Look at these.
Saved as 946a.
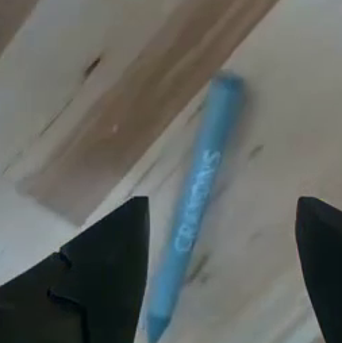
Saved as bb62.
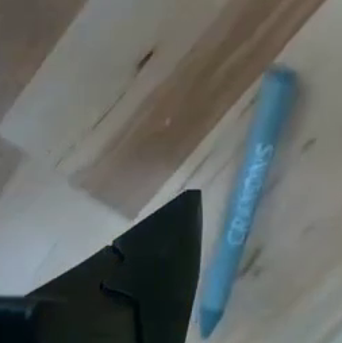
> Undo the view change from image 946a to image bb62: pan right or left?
Right.
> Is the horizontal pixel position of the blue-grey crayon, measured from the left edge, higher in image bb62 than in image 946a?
Yes.
